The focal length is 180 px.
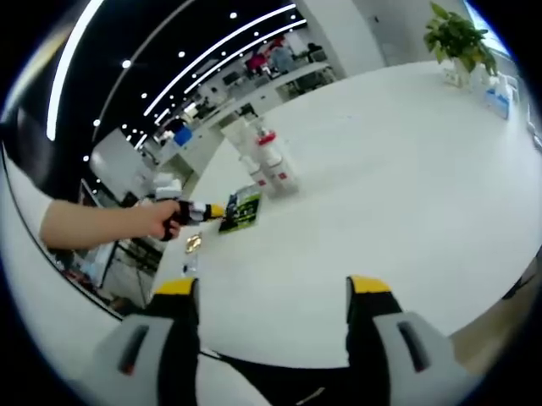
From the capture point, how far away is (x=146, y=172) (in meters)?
3.526

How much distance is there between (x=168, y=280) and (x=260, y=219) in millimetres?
332

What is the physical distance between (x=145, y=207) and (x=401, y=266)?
44.4cm

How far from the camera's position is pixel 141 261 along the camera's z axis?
1.310 m

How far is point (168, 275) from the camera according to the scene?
0.427 metres

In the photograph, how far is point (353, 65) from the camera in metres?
1.745

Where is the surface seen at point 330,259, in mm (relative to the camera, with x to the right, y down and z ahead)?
(86, 86, 240)

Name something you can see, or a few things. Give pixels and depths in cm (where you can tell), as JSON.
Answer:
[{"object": "sachet", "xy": [240, 211], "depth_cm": 43.9}, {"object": "leafy green plant", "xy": [457, 37]}]

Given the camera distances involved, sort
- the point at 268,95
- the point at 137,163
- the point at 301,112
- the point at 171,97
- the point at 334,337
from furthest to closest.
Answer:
the point at 171,97, the point at 137,163, the point at 268,95, the point at 301,112, the point at 334,337

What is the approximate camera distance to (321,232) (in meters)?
0.280

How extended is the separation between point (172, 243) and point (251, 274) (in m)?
0.406

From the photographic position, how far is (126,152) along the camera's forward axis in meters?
3.187

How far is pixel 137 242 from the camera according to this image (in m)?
0.682

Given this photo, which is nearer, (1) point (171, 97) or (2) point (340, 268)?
(2) point (340, 268)

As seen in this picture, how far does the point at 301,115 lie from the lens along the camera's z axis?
0.692 metres

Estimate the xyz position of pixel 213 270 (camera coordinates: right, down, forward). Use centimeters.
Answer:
(-12.6, 15.1, 34.9)

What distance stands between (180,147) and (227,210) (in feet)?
9.107

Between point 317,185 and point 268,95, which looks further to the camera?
point 268,95
